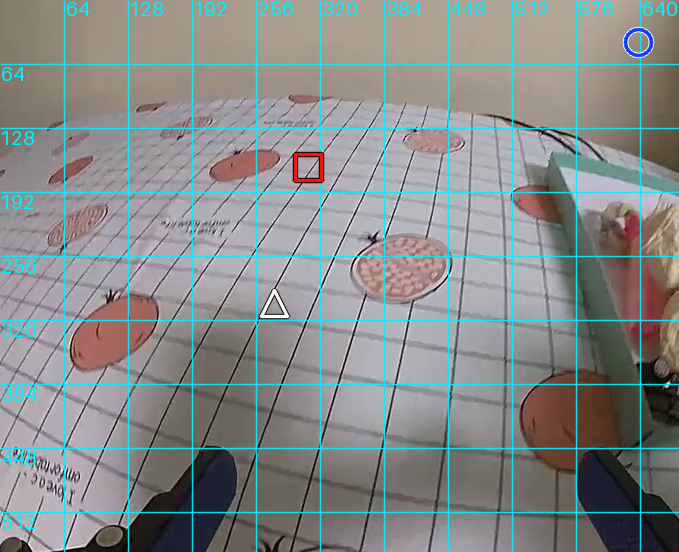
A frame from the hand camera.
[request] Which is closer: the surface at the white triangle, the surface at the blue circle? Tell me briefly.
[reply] The surface at the white triangle is the nearer one.
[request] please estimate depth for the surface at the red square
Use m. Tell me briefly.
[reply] 0.378 m or so.
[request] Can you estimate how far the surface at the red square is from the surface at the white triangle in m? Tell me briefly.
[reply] Straight line: 0.176 m.
